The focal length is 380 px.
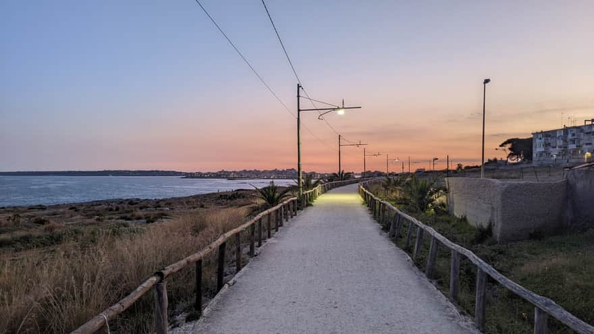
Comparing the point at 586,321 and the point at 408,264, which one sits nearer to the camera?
the point at 586,321

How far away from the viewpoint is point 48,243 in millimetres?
16766

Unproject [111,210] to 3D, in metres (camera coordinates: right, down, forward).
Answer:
(-18.54, 4.31, 37.62)

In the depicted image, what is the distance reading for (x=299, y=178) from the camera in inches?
871

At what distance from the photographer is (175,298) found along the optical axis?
610 centimetres

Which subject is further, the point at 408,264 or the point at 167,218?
the point at 167,218

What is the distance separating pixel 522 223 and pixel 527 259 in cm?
249

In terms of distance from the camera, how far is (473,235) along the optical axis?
13.3 m

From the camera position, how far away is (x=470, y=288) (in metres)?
8.08

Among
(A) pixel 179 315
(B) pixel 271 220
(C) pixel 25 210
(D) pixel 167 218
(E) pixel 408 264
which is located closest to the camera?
(A) pixel 179 315

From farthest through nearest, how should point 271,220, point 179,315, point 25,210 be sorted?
point 25,210, point 271,220, point 179,315

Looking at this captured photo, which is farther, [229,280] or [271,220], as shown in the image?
[271,220]

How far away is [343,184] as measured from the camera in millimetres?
51062

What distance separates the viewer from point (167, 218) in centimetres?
2683

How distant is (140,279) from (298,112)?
54.4 ft

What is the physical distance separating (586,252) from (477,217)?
4864mm

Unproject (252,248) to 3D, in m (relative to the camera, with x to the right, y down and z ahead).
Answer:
(-1.10, 2.01, 9.29)

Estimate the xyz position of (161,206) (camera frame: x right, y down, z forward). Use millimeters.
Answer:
(-15407, 4457, 42969)

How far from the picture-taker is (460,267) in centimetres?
945

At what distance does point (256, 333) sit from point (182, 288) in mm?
2376

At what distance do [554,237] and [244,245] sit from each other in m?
9.35

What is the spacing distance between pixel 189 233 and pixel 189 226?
2132 mm

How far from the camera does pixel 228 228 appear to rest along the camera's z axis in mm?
11836
